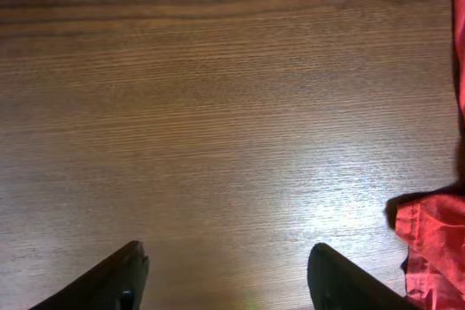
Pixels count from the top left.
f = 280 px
How far forward of the tool tip is the fabric @ (449,226), along the tool axis?
Answer:
Approximately 121 millimetres.
is the fabric @ (449,226) left of the jaws
Answer yes or no.
Answer:
No
